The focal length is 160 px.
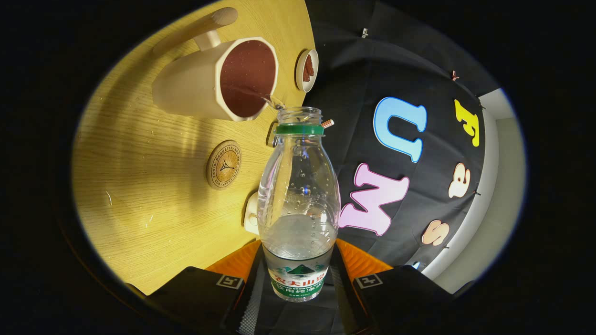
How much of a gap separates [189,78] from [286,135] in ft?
0.269

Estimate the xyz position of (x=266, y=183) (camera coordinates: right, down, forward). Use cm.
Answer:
(-1.9, 1.1, 9.6)

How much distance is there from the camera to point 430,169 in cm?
56.2

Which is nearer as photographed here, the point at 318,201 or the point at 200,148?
the point at 318,201

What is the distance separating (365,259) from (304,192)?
77 millimetres

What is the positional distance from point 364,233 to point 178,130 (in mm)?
783

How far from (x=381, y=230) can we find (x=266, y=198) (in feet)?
2.420

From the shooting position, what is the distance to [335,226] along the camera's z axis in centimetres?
10.0

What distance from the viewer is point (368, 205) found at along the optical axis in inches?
24.42

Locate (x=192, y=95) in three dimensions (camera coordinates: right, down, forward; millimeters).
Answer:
(-70, -56, 76)

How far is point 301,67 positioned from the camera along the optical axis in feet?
1.429

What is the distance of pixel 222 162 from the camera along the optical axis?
0.812 ft

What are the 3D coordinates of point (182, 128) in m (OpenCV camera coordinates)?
(-0.155, -0.062, 0.161)

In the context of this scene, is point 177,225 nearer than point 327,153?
Yes

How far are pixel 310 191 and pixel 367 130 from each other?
0.631 m

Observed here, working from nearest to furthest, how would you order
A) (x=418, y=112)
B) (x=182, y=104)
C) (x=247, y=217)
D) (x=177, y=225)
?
(x=182, y=104), (x=177, y=225), (x=247, y=217), (x=418, y=112)

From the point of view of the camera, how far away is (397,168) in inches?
23.35

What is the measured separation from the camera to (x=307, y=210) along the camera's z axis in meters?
0.090

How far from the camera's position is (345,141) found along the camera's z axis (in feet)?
2.073

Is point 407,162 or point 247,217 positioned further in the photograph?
point 407,162

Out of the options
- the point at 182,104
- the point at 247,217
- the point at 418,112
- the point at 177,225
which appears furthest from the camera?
the point at 418,112

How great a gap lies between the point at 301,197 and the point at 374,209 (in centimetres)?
65.5

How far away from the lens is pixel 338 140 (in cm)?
63.7
